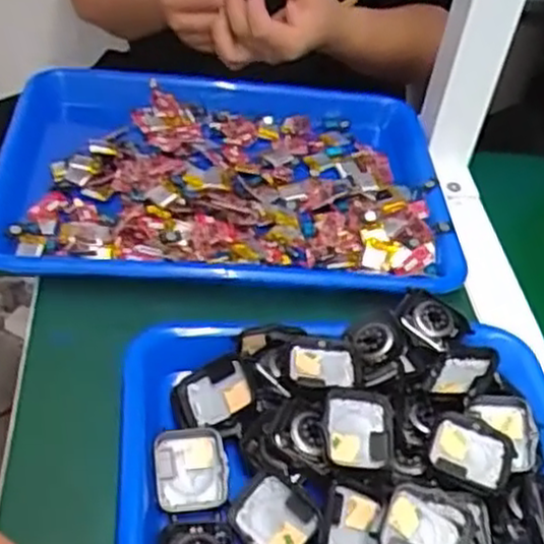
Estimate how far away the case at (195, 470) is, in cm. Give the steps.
Edges: (190, 428), (190, 512)
Physical size: about 4.5 cm
Size in the image = 512 - 428 = 84 px
Focal length: about 770 px
Depth = focal length * physical size / size in the image = 770 * 4.5 / 84 = 41.2 cm
